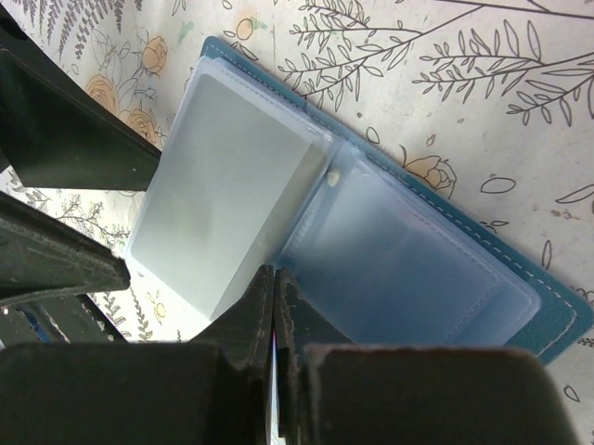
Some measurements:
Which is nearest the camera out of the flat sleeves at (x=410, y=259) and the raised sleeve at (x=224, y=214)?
the flat sleeves

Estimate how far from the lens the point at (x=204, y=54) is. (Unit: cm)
about 16.8 centimeters

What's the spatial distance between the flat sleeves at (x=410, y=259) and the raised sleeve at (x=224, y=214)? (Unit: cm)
about 6.8 centimeters

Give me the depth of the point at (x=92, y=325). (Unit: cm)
about 25.0 centimeters

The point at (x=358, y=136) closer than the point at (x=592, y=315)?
no

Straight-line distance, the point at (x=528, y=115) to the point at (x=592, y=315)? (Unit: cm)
about 5.2 centimeters

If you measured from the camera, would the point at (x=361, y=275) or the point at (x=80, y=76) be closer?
the point at (x=361, y=275)

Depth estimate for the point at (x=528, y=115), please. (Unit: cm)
about 10.5 centimeters

